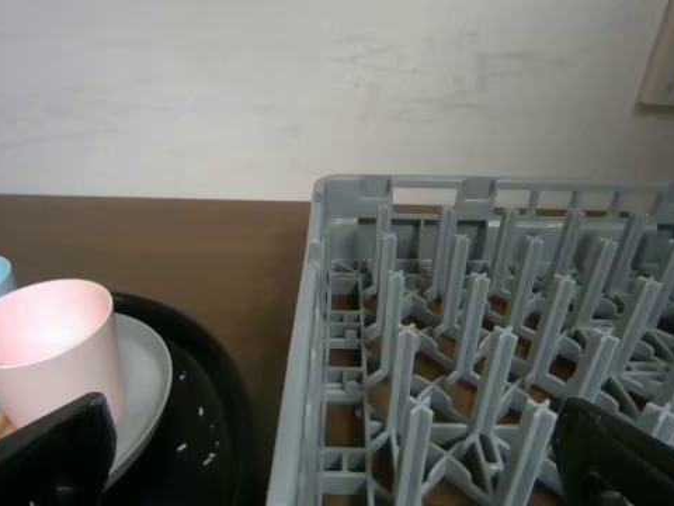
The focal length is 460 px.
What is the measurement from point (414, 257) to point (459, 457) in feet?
0.744

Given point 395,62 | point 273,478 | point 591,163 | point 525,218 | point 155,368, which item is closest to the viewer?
point 273,478

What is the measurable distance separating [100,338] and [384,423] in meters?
0.175

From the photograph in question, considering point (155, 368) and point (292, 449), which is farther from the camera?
point (155, 368)

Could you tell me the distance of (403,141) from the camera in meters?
0.590

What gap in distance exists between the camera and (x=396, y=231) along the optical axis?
456 mm

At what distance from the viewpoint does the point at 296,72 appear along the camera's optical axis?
0.555m

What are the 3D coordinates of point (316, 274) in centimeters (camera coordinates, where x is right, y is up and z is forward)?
(-1.2, -1.3, 27.1)

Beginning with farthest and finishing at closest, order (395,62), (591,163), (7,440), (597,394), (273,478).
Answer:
1. (591,163)
2. (395,62)
3. (597,394)
4. (273,478)
5. (7,440)

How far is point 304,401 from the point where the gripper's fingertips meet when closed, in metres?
0.099

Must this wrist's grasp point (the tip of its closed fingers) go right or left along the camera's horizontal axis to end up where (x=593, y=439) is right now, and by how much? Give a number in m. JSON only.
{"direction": "right", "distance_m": 0.048}

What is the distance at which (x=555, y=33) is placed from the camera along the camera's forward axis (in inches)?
20.74

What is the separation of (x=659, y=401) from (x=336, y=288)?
25.6 centimetres

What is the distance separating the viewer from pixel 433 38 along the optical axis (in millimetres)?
534

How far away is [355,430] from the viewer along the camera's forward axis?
0.944 feet

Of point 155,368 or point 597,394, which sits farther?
point 155,368

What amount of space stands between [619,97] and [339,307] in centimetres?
44.3

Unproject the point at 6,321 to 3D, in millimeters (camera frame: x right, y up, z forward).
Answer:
(-197, -41, 264)

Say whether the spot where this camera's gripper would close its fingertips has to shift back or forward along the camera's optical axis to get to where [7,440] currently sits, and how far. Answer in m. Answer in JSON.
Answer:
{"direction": "back", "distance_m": 0.025}

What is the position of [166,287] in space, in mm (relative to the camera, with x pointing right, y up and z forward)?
(-168, -34, 445)

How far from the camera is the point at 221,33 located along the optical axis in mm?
537

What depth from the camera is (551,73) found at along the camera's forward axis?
548mm

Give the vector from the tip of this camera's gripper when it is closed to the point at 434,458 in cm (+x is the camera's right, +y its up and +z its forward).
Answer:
(5.7, -8.2, 16.3)

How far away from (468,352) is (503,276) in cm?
13.1

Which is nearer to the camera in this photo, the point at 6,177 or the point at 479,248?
the point at 479,248

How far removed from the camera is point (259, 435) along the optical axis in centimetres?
27.9

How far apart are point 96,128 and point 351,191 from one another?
38.7cm
